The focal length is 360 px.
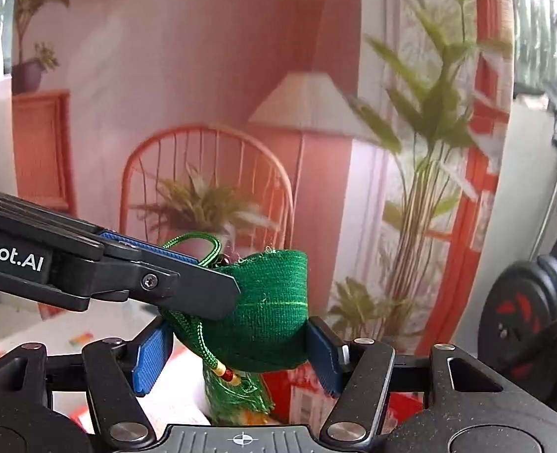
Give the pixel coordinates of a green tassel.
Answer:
(239, 396)

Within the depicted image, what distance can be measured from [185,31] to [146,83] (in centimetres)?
14.7

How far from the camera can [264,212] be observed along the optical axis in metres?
0.85

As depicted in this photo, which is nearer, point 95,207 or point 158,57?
point 158,57

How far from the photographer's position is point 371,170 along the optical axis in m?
0.80

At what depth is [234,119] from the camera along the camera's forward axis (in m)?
0.77

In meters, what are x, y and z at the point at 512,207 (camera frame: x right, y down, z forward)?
(0.835, -0.073, 1.123)

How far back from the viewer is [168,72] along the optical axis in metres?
0.74

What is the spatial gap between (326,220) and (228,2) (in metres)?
0.53

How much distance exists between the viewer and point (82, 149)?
0.80 m

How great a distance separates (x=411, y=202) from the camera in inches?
32.14

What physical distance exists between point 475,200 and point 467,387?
856mm

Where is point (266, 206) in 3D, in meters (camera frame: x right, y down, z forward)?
(-0.026, -0.045, 0.841)

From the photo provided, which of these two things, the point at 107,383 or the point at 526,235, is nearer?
the point at 107,383

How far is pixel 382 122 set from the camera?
2.494 feet

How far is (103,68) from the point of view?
73.0cm

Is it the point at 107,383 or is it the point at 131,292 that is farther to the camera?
the point at 131,292

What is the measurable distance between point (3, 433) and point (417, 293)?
95.1 cm
